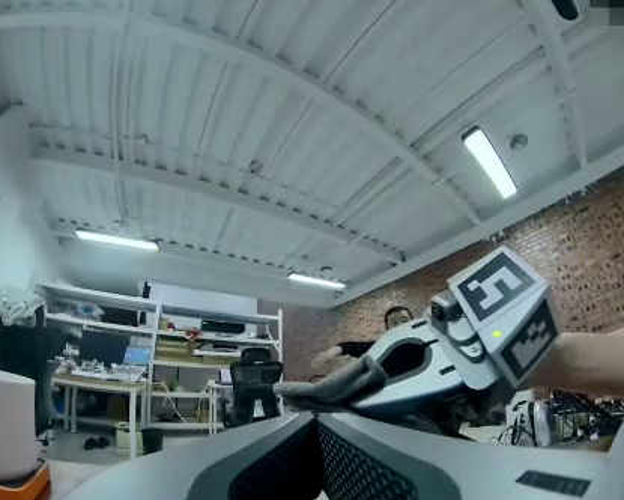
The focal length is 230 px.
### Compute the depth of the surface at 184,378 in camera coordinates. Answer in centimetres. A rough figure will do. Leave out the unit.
393

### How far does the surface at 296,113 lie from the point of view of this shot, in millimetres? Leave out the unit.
2022

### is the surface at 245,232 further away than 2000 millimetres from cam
Yes

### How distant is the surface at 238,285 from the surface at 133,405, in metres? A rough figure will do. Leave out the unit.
3.01

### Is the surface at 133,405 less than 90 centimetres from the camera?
No

